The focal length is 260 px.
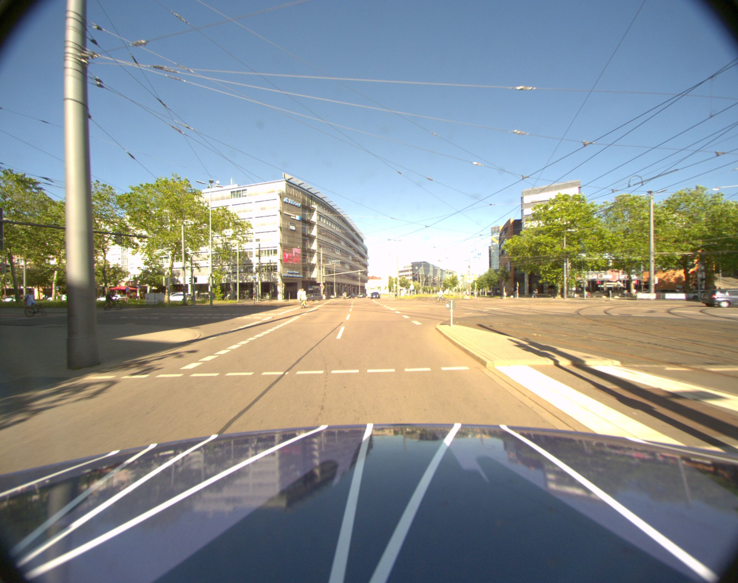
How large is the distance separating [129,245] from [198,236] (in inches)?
377

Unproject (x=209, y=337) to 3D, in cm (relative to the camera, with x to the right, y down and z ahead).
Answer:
(-659, 175, 1063)

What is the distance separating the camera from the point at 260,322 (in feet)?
50.6

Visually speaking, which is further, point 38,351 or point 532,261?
point 532,261

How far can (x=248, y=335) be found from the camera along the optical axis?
34.9 feet

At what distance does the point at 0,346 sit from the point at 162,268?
5830cm

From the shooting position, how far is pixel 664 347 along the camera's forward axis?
275 inches

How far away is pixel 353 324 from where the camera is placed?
13229 mm

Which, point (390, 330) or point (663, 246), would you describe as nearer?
point (390, 330)

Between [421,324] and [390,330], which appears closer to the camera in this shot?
[390,330]

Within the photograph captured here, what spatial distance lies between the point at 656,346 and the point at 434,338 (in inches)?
238

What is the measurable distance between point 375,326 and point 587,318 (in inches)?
457

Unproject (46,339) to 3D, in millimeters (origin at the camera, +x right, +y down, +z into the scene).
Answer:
(-12502, 1729, 10002)

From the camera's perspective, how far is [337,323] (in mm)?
13622

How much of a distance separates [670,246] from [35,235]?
9023 centimetres

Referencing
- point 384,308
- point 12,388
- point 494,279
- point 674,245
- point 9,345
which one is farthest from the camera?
point 494,279

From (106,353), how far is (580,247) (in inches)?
2304

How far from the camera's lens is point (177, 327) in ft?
44.6

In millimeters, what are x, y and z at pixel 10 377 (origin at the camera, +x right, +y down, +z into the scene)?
(-7775, 1783, 5595)

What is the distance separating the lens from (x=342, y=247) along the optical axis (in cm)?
7490

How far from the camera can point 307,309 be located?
79.4 ft

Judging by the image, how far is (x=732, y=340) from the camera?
7.86 metres

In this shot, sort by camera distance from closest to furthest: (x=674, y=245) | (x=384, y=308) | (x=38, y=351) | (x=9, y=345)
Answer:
(x=38, y=351) < (x=9, y=345) < (x=384, y=308) < (x=674, y=245)
